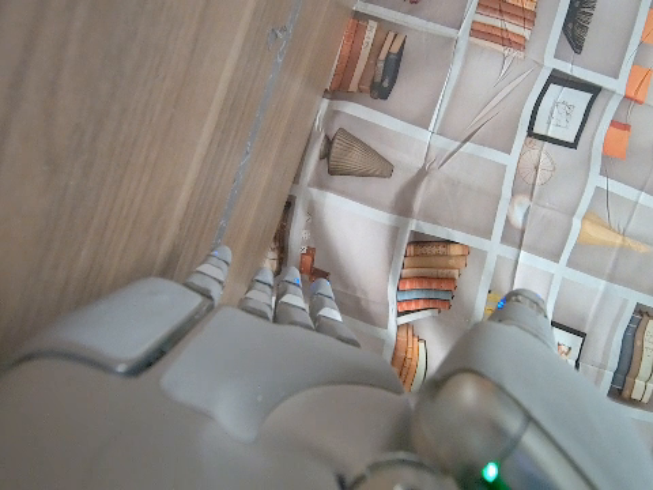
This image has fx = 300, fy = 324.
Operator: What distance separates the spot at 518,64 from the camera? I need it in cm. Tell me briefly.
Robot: Roughly 53.7 cm.
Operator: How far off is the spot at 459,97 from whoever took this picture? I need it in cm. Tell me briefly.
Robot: Around 54.1 cm.
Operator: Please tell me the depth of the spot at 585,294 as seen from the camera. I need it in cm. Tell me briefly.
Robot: 54.9 cm from the camera.
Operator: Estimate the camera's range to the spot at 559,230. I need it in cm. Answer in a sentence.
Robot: The spot at 559,230 sits about 53.2 cm away.
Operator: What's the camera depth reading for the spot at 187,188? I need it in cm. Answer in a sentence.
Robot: That's 19.4 cm.
